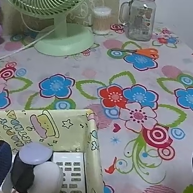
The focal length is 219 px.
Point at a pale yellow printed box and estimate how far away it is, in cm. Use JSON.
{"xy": [42, 121], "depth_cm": 26.8}
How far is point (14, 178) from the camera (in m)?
0.243
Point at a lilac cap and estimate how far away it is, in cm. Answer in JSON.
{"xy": [35, 153], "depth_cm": 26.6}
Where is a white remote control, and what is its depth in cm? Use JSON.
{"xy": [68, 190], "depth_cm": 24.8}
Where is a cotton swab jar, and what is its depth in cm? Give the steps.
Pixel: (102, 20)
Edge pixels: (101, 6), (101, 35)
Size in pixels = 35 − 6 = 29 px
Real size ≈ 8.8 cm
Distance from the camera = focal length × real size ÷ size in pixels = 219 × 8.8 ÷ 29 = 66.5 cm
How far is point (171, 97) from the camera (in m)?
0.436
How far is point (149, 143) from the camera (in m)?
0.345
